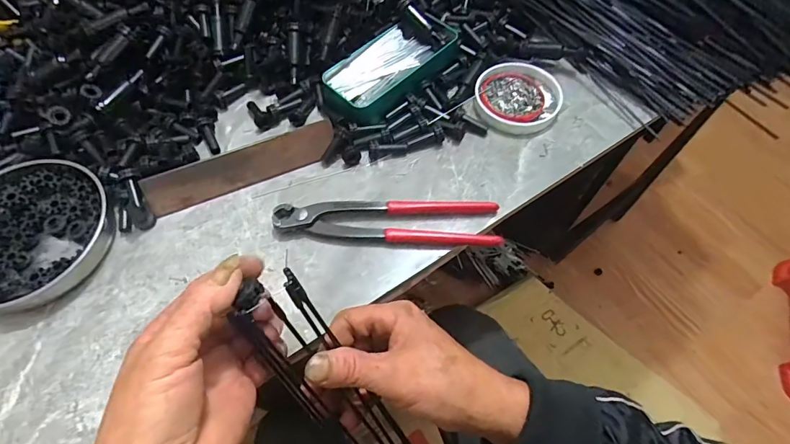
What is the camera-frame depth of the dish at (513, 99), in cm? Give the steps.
Edge pixels: (473, 98), (563, 98)
Actual span across the view ≈ 9.5 cm
Span in pixels = 563 − 473 = 90 px
Focal length ≈ 430 px
Distance = focal length × actual span ÷ span in pixels = 430 × 9.5 ÷ 90 = 45.4 cm
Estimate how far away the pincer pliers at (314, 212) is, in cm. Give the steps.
Edge pixels: (273, 211), (493, 214)
Actual span across the view ≈ 19.9 cm
Span in pixels = √((493 − 273)² + (214 − 211)²) = 220 px
Distance = focal length × actual span ÷ span in pixels = 430 × 19.9 ÷ 220 = 38.9 cm
